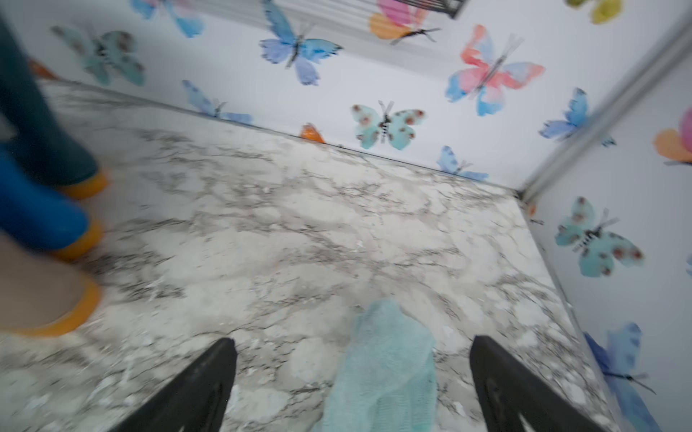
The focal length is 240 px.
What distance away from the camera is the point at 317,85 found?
0.466 meters

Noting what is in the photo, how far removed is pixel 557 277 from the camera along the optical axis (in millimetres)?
488

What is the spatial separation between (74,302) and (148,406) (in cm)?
28.6

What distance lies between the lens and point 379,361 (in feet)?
0.794

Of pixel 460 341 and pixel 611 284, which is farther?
pixel 611 284

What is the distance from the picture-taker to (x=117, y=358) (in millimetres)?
242

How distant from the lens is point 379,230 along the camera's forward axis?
411 mm

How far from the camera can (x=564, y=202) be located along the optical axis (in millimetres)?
514

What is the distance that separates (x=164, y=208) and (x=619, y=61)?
72.2cm

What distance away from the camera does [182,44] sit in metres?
0.438

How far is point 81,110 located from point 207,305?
0.454 meters

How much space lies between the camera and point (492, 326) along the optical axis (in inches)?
13.66

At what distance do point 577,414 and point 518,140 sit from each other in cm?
54.5

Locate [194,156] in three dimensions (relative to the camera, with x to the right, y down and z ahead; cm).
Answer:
(-27.0, -9.7, 43.1)

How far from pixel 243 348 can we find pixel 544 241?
2.011 ft

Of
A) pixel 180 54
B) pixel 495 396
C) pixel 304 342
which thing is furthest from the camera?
pixel 180 54

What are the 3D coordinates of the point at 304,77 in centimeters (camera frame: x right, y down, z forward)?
(-7.9, -24.4, 45.9)

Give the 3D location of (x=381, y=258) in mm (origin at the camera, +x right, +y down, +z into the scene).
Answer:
(55, 63, 376)

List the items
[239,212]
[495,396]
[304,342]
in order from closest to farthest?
[495,396], [304,342], [239,212]

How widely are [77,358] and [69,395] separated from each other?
0.030m

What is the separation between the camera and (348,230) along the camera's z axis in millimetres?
395

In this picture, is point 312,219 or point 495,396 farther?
point 312,219

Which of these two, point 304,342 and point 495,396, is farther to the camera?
point 304,342
